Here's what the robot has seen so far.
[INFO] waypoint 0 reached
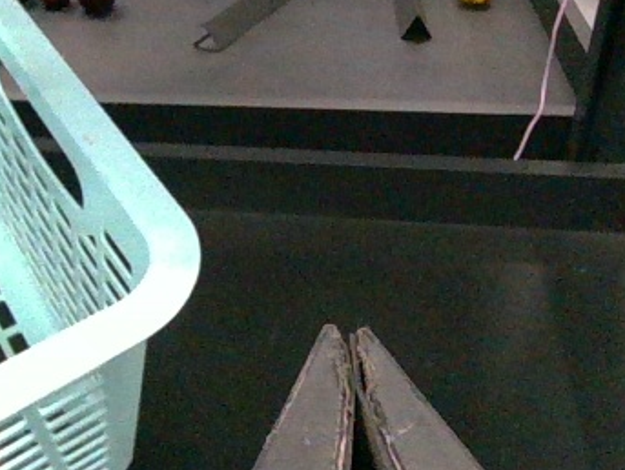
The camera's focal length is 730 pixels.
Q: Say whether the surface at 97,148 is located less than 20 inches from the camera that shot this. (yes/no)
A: Yes.
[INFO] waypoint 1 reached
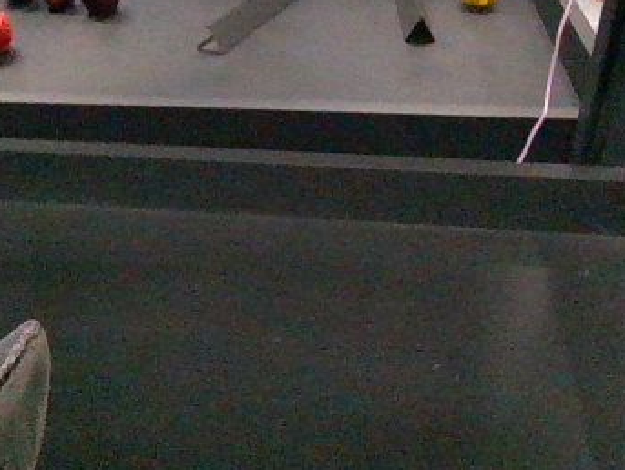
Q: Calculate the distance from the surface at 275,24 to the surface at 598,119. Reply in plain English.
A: Approximately 25.4 inches.
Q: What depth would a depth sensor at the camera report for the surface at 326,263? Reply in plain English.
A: About 28.9 inches from the camera.
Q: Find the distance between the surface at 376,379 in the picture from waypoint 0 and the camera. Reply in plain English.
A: I'd estimate 3.4 inches.
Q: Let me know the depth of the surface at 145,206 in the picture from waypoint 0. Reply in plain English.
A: Close to 10.4 inches.
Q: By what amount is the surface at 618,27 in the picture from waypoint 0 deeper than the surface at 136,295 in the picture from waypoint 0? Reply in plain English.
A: 19.0 inches farther.
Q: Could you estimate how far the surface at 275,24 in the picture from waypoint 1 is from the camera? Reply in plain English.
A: Somewhere near 49.3 inches.
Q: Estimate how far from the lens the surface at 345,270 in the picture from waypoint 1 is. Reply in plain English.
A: About 28.7 inches from the camera.
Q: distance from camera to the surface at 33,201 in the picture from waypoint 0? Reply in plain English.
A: Approximately 14.5 inches.
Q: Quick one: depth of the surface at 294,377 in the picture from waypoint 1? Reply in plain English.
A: It's roughly 24.3 inches from the lens.
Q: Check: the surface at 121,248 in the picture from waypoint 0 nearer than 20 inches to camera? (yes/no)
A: Yes.
